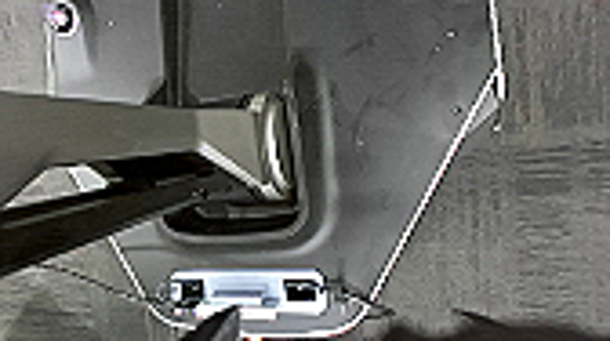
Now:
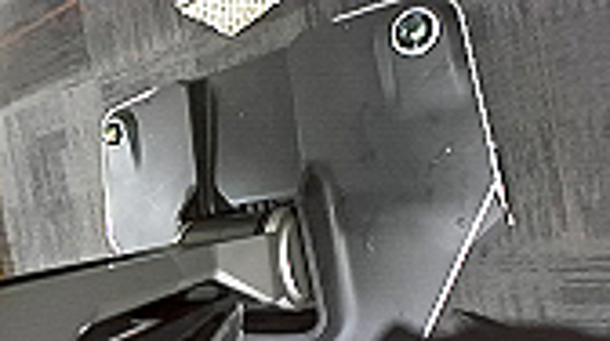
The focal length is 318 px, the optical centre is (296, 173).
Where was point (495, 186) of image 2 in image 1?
[495, 74]
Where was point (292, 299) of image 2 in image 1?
[277, 185]
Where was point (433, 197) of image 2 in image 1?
[431, 84]
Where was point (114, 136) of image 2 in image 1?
[64, 19]
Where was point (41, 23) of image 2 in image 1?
out of view
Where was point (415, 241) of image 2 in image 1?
[408, 131]
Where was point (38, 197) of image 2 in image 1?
out of view
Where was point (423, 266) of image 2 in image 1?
[414, 158]
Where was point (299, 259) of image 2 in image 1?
[284, 149]
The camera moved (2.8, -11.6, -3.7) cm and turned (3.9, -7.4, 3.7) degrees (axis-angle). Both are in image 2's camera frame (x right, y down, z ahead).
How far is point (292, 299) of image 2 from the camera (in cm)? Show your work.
In image 1: (277, 185)
Lens distortion: small
Corrected for the turn = (277, 185) rotated by (-3.9, 7.4, -3.7) degrees = (320, 207)
Shift in y = 207 - 299 = -92 px
Pixels from centre = 207 - 173 = 34 px
Depth = (focal length * move down - pixels from centre * move ahead) / shift = (318 * (-11.6) - 34 * (-3.7)) / (-92) = (-3688.8 - (-125.8)) / (-92) = -3563 / (-92) = 38.7 cm
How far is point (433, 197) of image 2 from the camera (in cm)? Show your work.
In image 1: (431, 84)
Lens distortion: small
Corrected for the turn = (431, 84) rotated by (-3.9, 7.4, -3.7) degrees = (474, 92)
Shift in y = 92 - 197 = -105 px
Pixels from centre = 92 - 173 = -81 px
Depth = (focal length * move down - pixels from centre * move ahead) / shift = (318 * (-11.6) - (-81) * (-3.7)) / (-105) = (-3688.8 - 299.7) / (-105) = -3988.5 / (-105) = 38.0 cm
